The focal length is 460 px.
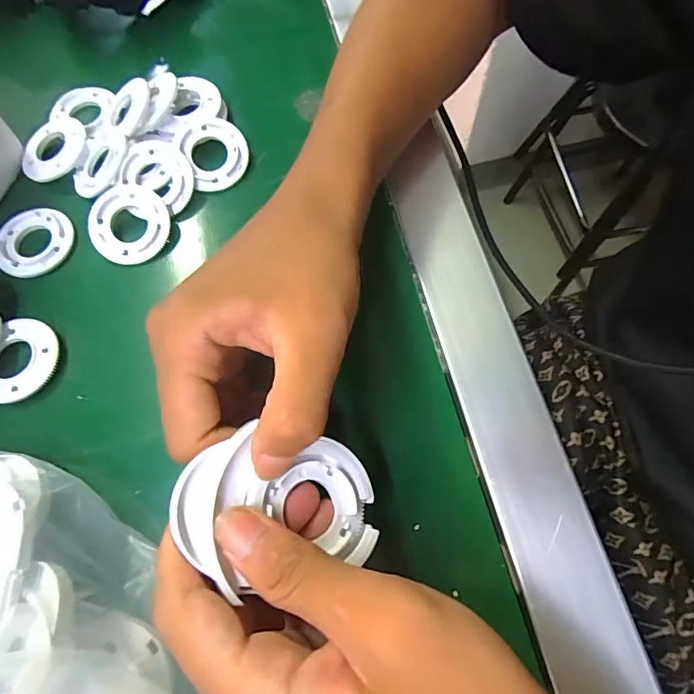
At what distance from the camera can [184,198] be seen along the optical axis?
0.258 metres

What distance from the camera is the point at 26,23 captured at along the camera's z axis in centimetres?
33.3

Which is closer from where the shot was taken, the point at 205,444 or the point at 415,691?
the point at 415,691

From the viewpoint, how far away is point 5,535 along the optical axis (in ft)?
0.558

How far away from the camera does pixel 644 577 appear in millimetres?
334

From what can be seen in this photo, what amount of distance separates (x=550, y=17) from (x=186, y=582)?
31.3 cm

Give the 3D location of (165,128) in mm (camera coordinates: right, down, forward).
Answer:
(-107, -129, 270)

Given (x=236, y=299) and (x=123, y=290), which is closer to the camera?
(x=236, y=299)

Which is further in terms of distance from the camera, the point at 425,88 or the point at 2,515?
the point at 425,88

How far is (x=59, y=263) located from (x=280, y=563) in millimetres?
209

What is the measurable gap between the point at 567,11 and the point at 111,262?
27.5 cm

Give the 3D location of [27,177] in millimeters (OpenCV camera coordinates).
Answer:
(-186, -98, 267)

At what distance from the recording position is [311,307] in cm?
15.2

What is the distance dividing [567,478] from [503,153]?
48.77 inches

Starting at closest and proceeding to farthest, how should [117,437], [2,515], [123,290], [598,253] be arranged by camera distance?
[2,515]
[117,437]
[123,290]
[598,253]

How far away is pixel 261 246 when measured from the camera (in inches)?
6.44

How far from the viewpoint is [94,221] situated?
24.8 centimetres

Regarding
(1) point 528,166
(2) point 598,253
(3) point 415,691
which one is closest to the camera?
(3) point 415,691

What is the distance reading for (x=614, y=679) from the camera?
0.181 metres

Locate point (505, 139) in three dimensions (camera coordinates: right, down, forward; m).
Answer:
(0.417, -0.547, 1.207)

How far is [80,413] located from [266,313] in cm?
12.9

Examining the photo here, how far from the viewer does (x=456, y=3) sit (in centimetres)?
23.6

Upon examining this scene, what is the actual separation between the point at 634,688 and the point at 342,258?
200mm
